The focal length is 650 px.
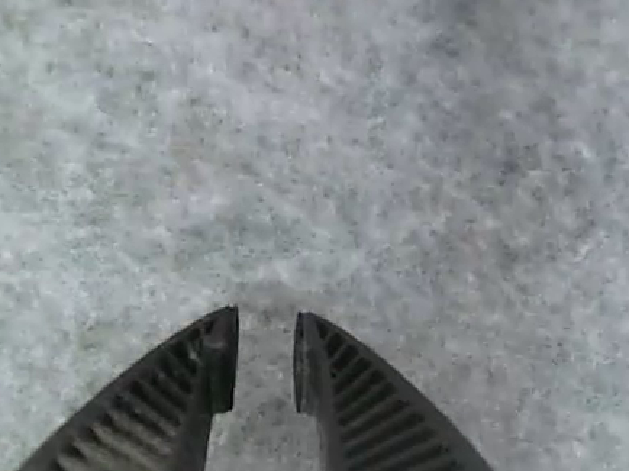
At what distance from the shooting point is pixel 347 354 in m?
0.119

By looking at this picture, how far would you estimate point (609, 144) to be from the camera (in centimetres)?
15.1

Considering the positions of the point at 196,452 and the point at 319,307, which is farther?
the point at 319,307

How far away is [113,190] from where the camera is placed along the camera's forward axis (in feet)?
0.447

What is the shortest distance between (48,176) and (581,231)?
0.117 metres

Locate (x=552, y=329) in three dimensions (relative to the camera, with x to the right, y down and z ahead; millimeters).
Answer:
(53, 21, 147)

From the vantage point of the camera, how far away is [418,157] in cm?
14.5

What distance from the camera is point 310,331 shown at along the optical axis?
0.414ft

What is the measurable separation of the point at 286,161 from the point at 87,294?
1.96 inches

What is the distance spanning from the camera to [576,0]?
15.2 cm

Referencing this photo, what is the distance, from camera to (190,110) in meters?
0.139

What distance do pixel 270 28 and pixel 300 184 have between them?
35mm

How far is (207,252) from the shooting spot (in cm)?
13.8

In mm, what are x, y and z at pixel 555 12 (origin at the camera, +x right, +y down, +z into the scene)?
(56, -51, 151)

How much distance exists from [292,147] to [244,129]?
0.011 meters

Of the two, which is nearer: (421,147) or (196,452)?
(196,452)

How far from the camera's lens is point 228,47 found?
0.141 metres

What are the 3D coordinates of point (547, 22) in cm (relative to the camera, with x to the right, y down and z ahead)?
(5.3, -4.9, 15.1)

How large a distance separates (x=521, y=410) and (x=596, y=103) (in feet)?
0.236

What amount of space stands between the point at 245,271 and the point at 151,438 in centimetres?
5.2
